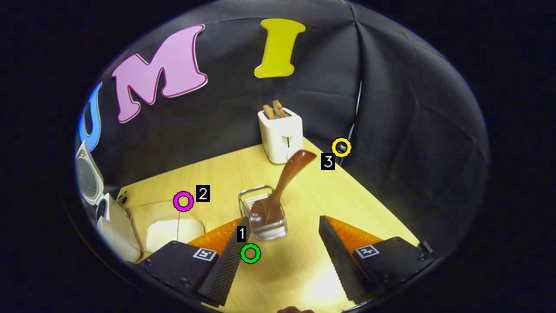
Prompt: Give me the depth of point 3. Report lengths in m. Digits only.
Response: 0.67

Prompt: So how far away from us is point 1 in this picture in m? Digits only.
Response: 0.23

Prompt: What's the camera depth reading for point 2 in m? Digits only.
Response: 0.37

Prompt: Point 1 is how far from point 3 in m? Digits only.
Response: 0.65

